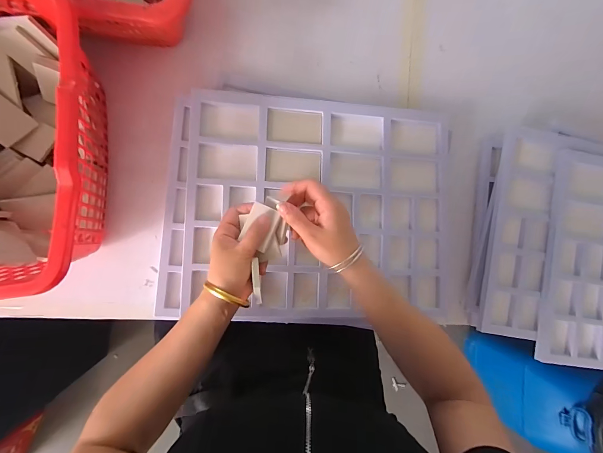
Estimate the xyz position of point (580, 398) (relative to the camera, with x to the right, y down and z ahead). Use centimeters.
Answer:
(77.2, 47.5, 81.7)

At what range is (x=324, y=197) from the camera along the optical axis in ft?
1.146

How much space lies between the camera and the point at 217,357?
0.486 meters

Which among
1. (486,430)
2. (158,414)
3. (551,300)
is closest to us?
(486,430)

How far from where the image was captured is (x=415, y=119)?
507 millimetres

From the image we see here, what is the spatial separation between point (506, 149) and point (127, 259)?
2.174ft

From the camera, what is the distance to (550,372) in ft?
2.876

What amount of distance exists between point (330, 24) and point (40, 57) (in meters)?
0.446

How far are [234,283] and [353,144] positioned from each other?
0.984 ft

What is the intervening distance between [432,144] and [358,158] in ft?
0.461

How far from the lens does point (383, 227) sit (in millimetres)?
487

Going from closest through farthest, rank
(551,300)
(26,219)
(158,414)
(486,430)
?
(486,430)
(158,414)
(26,219)
(551,300)

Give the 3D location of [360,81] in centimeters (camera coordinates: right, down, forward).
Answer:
(11.0, -26.9, 54.9)

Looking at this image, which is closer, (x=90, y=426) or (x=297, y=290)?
(x=90, y=426)

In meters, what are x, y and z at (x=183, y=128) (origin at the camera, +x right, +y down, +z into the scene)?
(-0.187, -0.154, 0.467)

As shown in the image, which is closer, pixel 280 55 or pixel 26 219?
pixel 26 219

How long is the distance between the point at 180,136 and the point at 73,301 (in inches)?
12.56

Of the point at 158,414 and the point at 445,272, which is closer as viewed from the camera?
the point at 158,414

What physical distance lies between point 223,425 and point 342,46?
0.632m

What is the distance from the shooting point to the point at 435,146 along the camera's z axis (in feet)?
1.689

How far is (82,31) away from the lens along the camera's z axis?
414mm

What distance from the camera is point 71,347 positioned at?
2.831ft

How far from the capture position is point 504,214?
487mm
